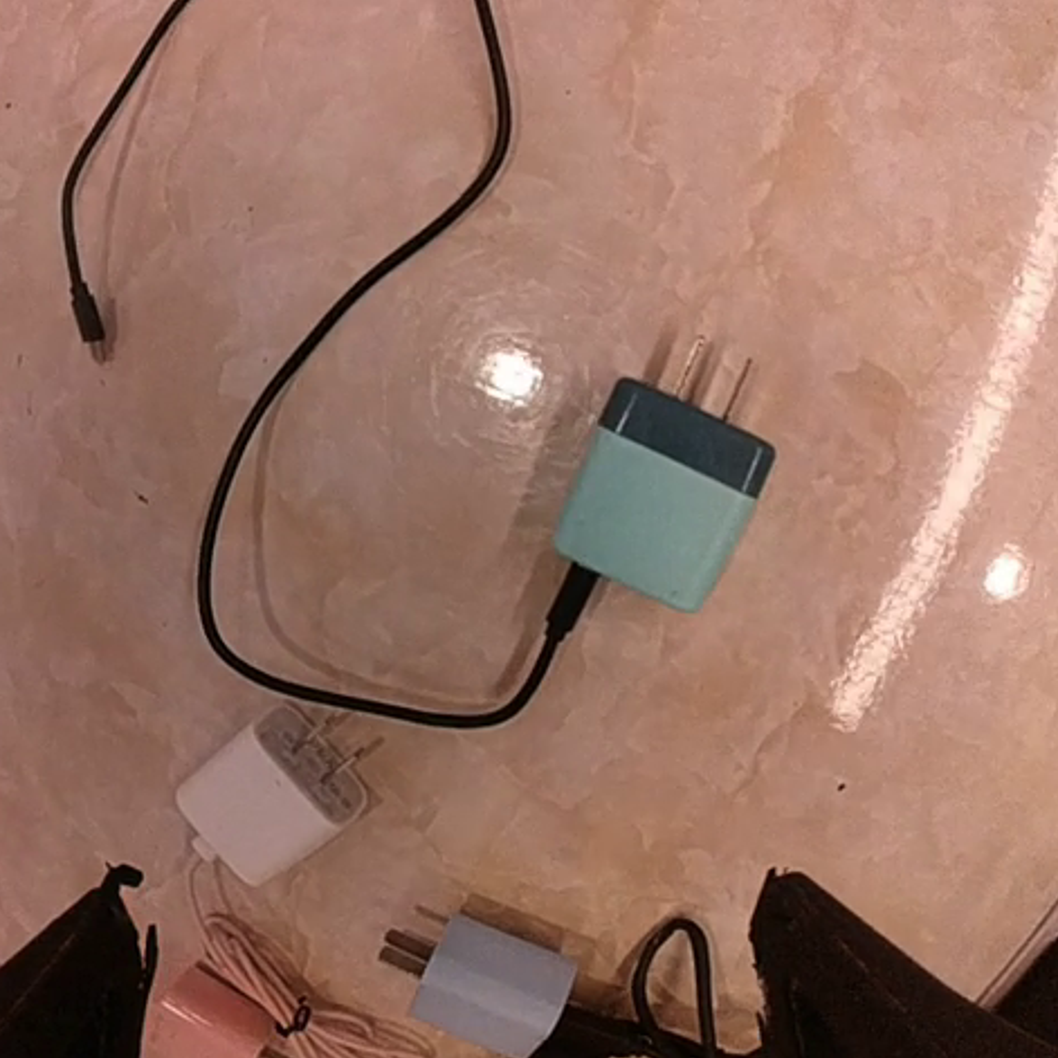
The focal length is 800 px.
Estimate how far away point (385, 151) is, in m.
0.204
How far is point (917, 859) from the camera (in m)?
0.194
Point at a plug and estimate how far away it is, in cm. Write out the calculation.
Location: (661, 504)
Endpoints: (596, 433), (754, 502)
Size in the image = sqrt((754 - 596)^2 + (502 - 433)^2) = 172 px
True size: about 4.0 cm
Depth = focal length * true size / size in the image = 800 * 4.0 / 172 = 18.6 cm
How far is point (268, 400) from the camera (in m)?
0.224
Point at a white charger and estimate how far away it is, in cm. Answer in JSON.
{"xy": [277, 794], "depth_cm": 21.7}
